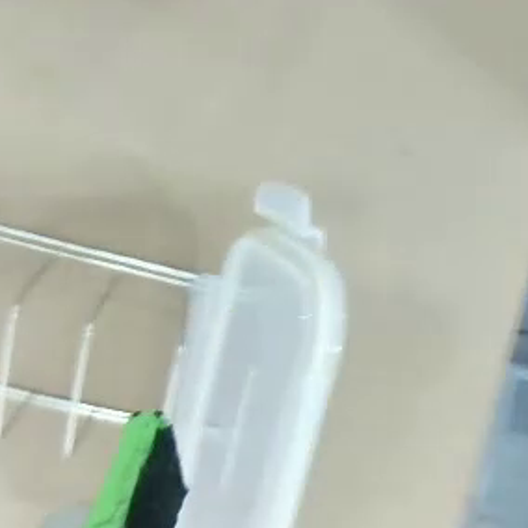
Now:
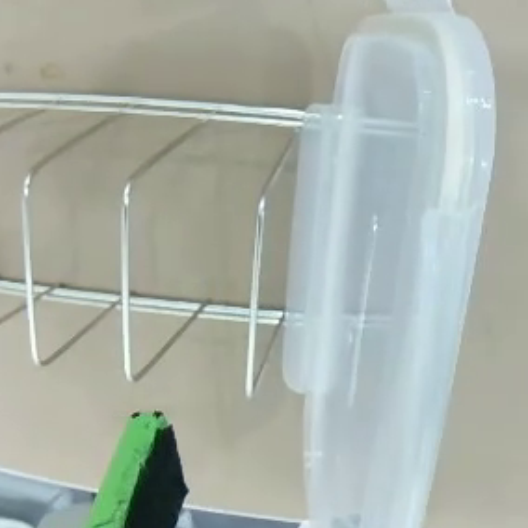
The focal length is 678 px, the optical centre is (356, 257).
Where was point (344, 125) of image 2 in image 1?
[225, 293]
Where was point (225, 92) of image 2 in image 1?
[139, 253]
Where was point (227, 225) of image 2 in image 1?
[126, 352]
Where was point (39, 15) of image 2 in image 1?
[2, 163]
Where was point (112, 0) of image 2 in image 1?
[63, 166]
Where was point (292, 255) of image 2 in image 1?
[172, 380]
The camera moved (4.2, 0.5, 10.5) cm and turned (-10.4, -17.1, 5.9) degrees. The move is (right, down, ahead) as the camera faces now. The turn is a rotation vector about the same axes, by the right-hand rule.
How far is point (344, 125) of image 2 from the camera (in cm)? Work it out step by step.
Match in image 1: (225, 293)
Lens distortion: small
Corrected for the turn = (225, 293) rotated by (10.4, 17.1, -5.9) degrees = (427, 172)
Disparity in x = 427 - 344 = 83 px
Pixels from centre = 427 - 356 = 71 px
Depth = (focal length * move right - pixels from centre * move ahead) / disparity = (678 * 4.2 - 71 * 10.5) / 83 = (2847.6 - 745.5) / 83 = 2102.1 / 83 = 25.3 cm
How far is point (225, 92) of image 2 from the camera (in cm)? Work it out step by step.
Match in image 1: (139, 253)
Lens distortion: too large to triangulate
Depth ~ 27.0 cm
